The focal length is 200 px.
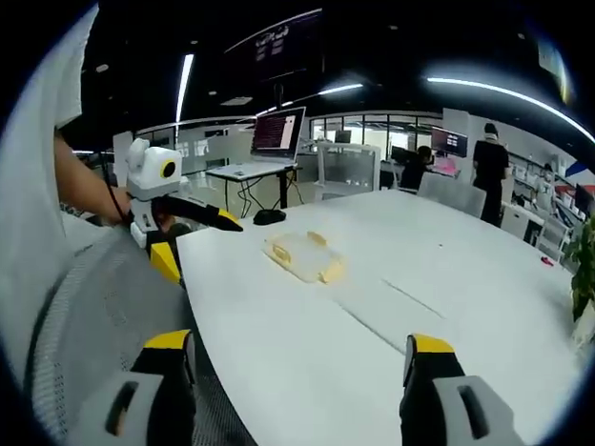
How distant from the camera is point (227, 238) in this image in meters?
0.51

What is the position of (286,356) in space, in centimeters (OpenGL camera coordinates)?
(-1.3, -16.4, -20.6)

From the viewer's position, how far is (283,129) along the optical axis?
0.79 m

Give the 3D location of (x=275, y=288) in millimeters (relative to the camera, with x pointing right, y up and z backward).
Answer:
(-39, -112, -331)

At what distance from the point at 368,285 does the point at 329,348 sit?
152 mm

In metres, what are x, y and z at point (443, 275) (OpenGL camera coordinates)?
(0.317, -0.108, -0.339)

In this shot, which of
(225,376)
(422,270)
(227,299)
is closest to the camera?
(225,376)

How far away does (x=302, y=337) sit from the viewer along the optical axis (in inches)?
9.23

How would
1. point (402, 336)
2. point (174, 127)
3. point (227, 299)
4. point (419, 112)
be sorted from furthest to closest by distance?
point (174, 127) > point (419, 112) > point (227, 299) > point (402, 336)

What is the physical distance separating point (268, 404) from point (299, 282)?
22.3 cm

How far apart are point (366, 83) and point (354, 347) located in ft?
15.93

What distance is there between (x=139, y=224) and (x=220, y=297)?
0.583 feet

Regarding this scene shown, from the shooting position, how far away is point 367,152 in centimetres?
122.3

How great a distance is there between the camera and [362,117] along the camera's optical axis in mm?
4808

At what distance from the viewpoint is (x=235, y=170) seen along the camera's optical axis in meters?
0.74

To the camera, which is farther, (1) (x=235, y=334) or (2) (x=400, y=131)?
(2) (x=400, y=131)

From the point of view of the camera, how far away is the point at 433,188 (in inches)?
39.79

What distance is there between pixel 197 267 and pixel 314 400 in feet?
1.12

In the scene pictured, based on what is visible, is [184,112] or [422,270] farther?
[184,112]

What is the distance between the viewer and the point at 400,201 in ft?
2.86

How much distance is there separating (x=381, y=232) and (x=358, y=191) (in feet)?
3.00

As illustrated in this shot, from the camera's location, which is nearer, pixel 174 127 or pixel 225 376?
pixel 225 376

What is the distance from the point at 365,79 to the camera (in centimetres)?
330.9
